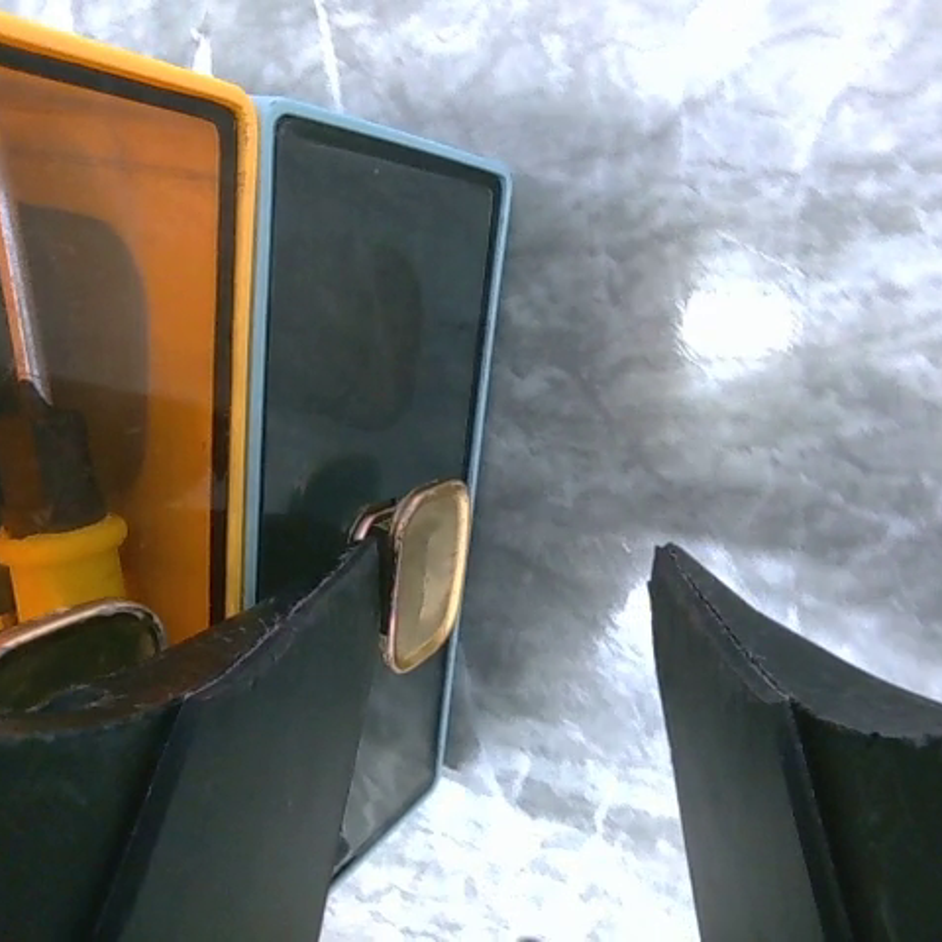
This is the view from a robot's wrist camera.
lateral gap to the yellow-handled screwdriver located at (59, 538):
left by 7 centimeters
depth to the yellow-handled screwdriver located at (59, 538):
11 centimeters
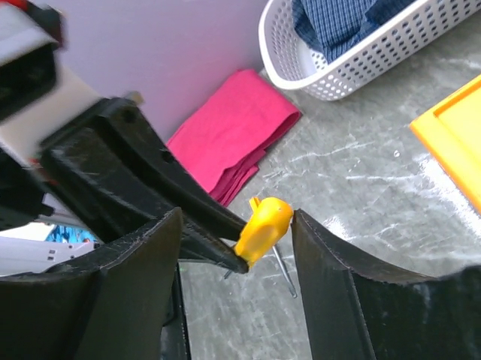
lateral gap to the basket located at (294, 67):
right by 8 centimeters
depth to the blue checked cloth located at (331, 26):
42 centimeters
